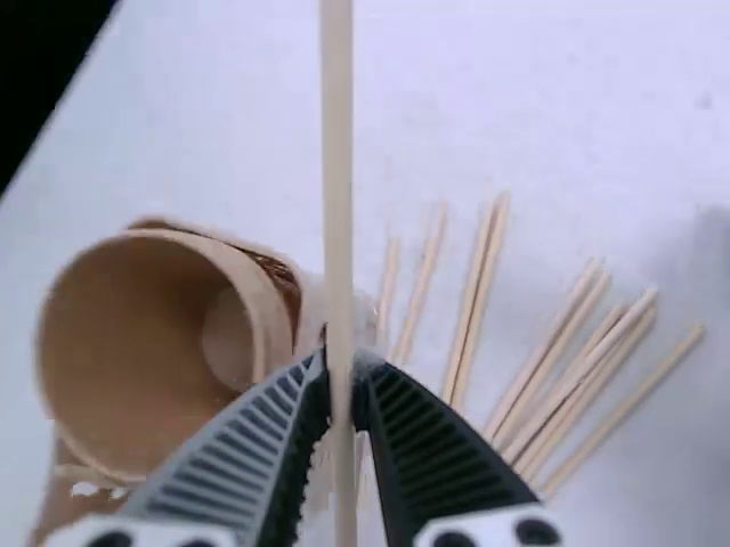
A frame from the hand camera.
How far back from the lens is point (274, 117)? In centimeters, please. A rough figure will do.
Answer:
I'd estimate 35 centimeters.
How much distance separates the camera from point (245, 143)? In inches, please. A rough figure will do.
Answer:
About 14 inches.
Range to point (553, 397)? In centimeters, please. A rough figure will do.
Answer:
Somewhere near 30 centimeters.
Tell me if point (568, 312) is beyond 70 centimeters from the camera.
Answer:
no
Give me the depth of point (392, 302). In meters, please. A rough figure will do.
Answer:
I'd say 0.32 meters.
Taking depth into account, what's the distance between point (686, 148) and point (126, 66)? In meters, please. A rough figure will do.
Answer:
That's roughly 0.37 meters.
